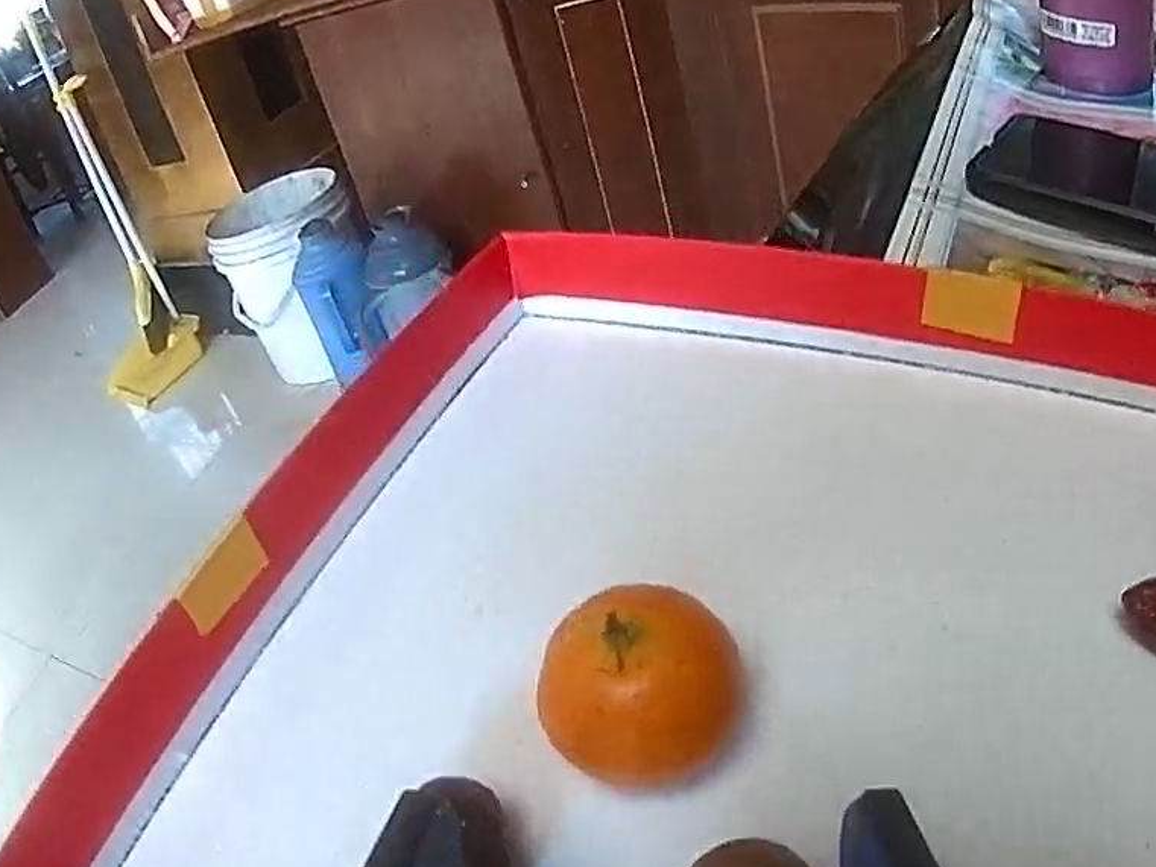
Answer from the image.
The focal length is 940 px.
Turning the picture a quarter turn counterclockwise, is the orange located at (638, 700) then above or below the black phone located at (1153, 199)?
Below.
Suppose a depth-based mist overlay is applied to the picture. Which of the black phone located at (1153, 199) or the orange located at (638, 700) would be hidden less by the mist?
The orange.
Suppose someone exchanges the positions of the orange located at (638, 700) and the purple bottle located at (1094, 22); where would the orange located at (638, 700) sit relative to the purple bottle located at (1094, 22) in the photo, right or left?
Right.
Moving straight from the camera at a steady speed, which of the orange located at (638, 700) or the black phone located at (1153, 199) would be reached sooner?
The orange.
Moving sideways at a steady speed, the black phone located at (1153, 199) would exit the picture quickest by heading which way, right or left?
Right.
Where, left or right, would the purple bottle located at (1094, 22) be in a top-bottom flipped copy of the picture?
Right.
